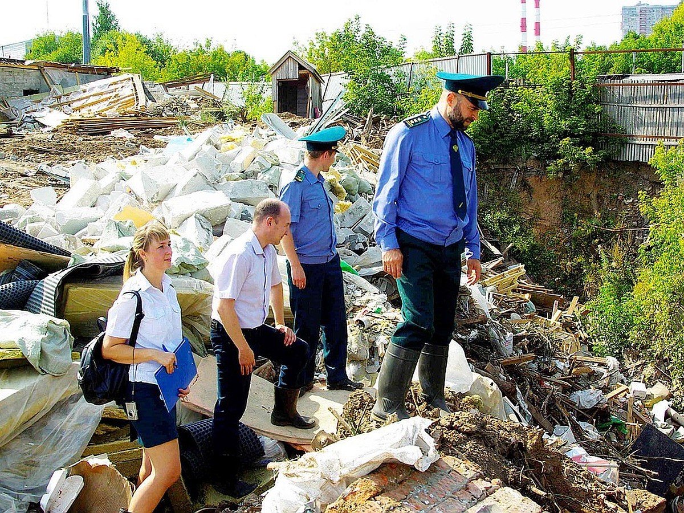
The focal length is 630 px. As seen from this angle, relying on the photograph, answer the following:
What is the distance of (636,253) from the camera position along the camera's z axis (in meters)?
15.5

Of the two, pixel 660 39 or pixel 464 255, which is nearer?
pixel 464 255

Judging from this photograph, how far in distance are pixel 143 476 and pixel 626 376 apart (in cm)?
932

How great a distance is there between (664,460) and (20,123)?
58.6ft

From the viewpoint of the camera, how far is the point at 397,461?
250cm

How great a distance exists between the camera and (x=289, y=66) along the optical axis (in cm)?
2089

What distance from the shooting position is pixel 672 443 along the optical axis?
5379mm

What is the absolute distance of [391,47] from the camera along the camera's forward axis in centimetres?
1845

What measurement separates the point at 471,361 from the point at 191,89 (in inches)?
877

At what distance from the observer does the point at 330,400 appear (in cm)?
458

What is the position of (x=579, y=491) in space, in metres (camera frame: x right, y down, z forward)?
(1.09, 1.08, 2.90)

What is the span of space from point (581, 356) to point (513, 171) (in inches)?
334

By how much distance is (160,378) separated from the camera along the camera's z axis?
112 inches

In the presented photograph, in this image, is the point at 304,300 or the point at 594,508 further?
the point at 304,300

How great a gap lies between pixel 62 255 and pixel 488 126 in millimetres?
12559

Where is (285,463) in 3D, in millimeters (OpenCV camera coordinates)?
(-244, 893, 2721)

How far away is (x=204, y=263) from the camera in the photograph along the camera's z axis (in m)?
5.19

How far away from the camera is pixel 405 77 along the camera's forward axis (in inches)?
698

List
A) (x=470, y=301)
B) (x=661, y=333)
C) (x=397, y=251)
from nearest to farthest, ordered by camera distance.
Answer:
(x=397, y=251) → (x=470, y=301) → (x=661, y=333)

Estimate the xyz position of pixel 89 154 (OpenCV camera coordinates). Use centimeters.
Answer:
(-535, -216, 1338)

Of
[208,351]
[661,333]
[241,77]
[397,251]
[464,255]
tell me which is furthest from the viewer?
[241,77]

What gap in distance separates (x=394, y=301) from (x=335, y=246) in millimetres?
2646

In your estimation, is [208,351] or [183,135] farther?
[183,135]
